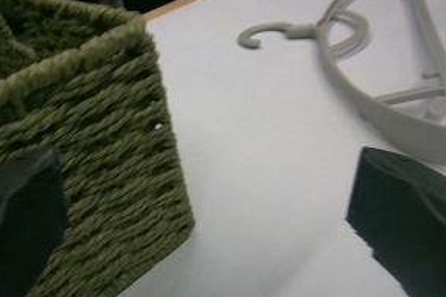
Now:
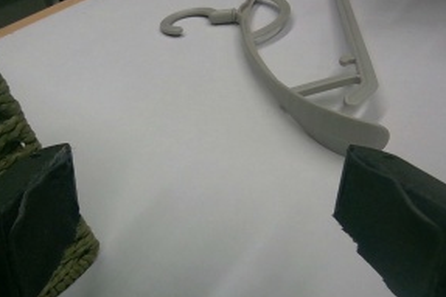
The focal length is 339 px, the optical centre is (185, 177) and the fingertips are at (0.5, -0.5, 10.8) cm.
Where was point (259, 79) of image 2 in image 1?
[338, 89]
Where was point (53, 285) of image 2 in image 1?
[157, 251]
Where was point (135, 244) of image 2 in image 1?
[225, 225]
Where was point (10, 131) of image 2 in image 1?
[156, 111]
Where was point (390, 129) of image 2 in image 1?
out of view
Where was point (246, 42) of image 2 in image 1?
[324, 55]
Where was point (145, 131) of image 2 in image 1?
[229, 130]
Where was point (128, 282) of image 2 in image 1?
[218, 256]
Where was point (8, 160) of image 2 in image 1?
[149, 136]
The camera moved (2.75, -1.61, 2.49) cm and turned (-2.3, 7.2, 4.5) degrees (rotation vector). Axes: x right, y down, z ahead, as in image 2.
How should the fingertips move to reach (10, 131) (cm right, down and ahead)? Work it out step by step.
In image 1: (156, 111)
Lens distortion: small
With the camera's turn undone = (156, 111) rotated by (2.3, -7.2, -4.5) degrees = (106, 100)
Shift in x = 106 - 10 = 96 px
Pixels from centre = 106 - 185 = -79 px
Depth = (focal length * move right - pixels from centre * move ahead) / shift = (339 * 2.75 - (-79) * 2.49) / 96 = (932.25 - (-196.71)) / 96 = 1128.96 / 96 = 11.8 cm
Right of the camera = (x - centre x) * depth / focal length = (10 - 185) * 11.8 / 339 = -6.1 cm
Down from the camera = (y - centre y) * depth / focal length = (131 - 177) * 11.8 / 339 = -1.6 cm
Offset = (right, down, depth) - fingertips = (-6.1, -1.6, 11.8) - (0.5, -0.5, 10.8) = (-6.6, -1.1, 1.0) cm
Would closing now pinch that exact spot? no
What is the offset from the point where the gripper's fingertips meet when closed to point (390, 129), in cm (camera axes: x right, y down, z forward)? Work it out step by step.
In image 1: out of view, so can't triangulate
Depth by eye ~ 21.3 cm
Right of the camera ~ 13.1 cm
Down from the camera ~ -3.0 cm
Offset = (right, down, depth) - fingertips = (13.1, -3.0, 21.3) - (0.5, -0.5, 10.8) = (12.6, -2.5, 10.5) cm
Would closing now pinch that exact spot? no
